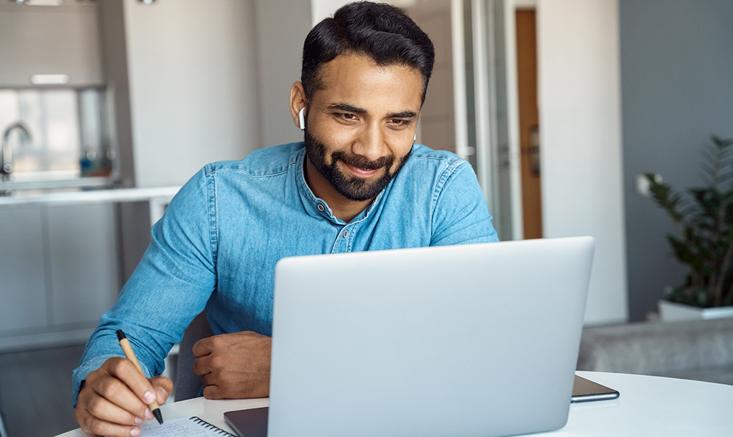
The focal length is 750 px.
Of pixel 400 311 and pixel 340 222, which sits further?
pixel 340 222

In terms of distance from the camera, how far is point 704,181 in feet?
14.3

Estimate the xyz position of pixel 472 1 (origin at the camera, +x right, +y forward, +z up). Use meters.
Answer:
(0.60, 4.29, 1.23)

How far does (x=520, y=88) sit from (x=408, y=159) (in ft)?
10.9

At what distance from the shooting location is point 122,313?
48.4 inches

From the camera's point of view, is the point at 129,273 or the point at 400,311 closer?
the point at 400,311

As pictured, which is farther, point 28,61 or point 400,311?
point 28,61

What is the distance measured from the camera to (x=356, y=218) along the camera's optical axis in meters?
1.39

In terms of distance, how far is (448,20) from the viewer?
4.35 meters

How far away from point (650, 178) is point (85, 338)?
3.70 meters

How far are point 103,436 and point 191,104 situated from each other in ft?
14.1

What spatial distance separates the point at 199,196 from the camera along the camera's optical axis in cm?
138

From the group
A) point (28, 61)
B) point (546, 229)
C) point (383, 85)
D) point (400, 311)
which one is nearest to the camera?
point (400, 311)

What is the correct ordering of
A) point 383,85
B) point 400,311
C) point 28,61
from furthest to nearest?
point 28,61, point 383,85, point 400,311

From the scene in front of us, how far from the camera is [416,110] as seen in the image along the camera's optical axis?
4.29 ft

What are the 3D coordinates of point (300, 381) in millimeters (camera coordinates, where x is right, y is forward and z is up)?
(-66, 756, -163)

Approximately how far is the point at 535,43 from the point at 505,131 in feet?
2.68

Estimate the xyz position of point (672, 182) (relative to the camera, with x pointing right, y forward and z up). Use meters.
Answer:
(1.81, 4.46, 0.21)

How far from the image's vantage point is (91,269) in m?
5.11

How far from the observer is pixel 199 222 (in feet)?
4.43

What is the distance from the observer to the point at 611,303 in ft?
14.9

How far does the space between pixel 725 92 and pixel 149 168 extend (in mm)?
3530

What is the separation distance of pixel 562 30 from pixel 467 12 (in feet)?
1.83
